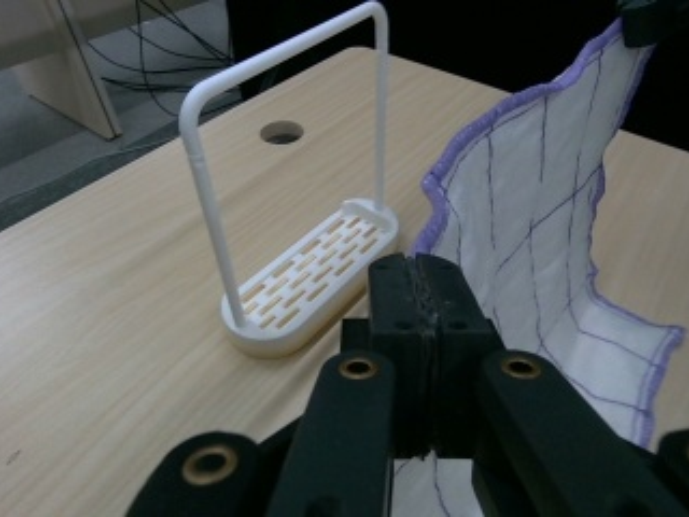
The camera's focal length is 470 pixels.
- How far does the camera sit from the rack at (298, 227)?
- Relative to the camera, the rack at (298, 227) sits at a depth of 0.422 meters.
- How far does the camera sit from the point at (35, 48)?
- Relative to the camera, the point at (35, 48) sits at a depth of 1.349 meters.
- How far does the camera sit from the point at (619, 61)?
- Relative to the camera, the point at (619, 61) sits at a depth of 0.216 meters.
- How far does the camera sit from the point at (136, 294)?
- Relative to the camera, the point at (136, 294) sits at a depth of 0.372 meters.
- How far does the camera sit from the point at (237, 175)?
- Relative to the camera, the point at (237, 175) sits at a depth of 0.475 meters.
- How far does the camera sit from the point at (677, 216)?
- Relative to the camera, the point at (677, 216) sits at a depth of 0.424 meters.
